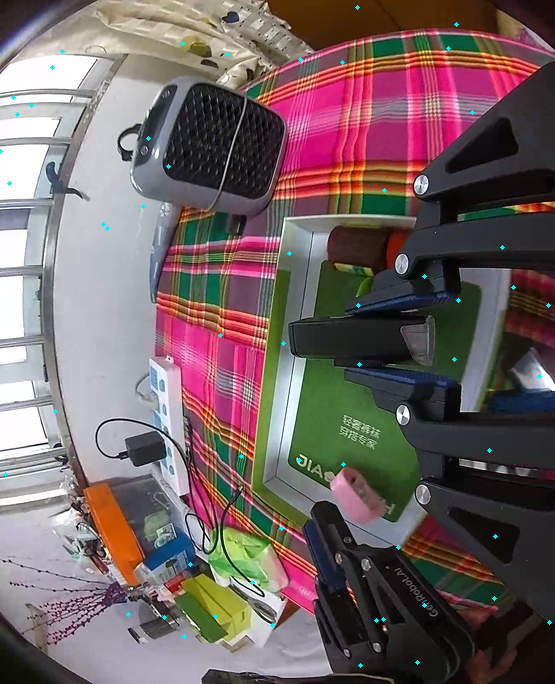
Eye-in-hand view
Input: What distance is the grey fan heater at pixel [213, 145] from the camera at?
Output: It's about 15.0 cm away.
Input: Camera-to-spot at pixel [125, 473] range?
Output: Somewhere near 54.4 cm.
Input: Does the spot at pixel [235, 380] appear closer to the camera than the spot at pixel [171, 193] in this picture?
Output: no
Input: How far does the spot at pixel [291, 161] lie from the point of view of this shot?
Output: Looks like 20.1 cm.
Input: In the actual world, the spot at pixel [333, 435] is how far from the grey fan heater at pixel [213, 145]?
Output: I get 24.5 cm.
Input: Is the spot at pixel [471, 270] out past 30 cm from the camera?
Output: no
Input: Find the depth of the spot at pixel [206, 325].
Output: Around 30.7 cm.
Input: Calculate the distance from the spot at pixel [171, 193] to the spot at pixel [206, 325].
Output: I get 17.5 cm.
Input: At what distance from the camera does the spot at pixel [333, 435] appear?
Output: The spot at pixel [333, 435] sits about 19.8 cm away.
